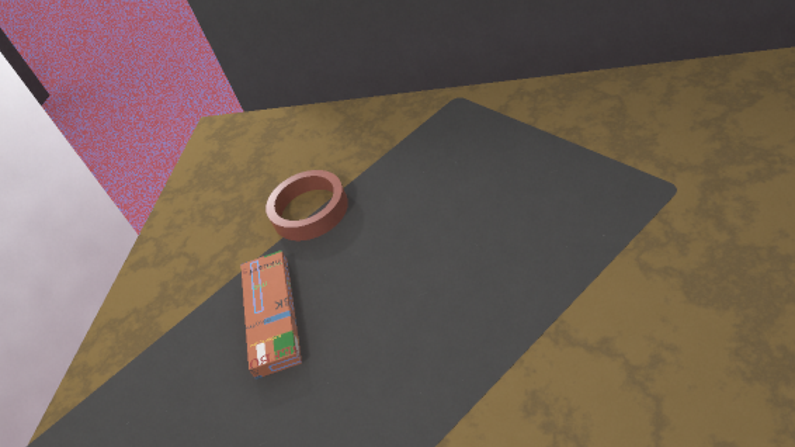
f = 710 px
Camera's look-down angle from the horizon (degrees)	44°
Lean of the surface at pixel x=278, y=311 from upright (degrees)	90°
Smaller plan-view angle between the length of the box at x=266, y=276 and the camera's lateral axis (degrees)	77°
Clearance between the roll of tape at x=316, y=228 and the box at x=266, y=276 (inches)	1.2 inches
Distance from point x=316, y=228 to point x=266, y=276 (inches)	3.3 inches
